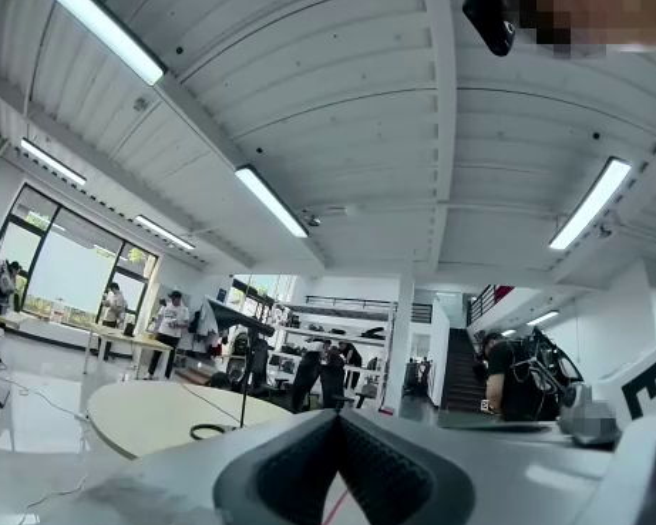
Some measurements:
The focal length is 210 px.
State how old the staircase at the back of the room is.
Can't tell its age from the photo.

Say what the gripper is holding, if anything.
Nothing that can be seen.

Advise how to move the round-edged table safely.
Clear its top and cables first, then lift it with two people.

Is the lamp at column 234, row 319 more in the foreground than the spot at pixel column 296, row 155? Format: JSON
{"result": true}

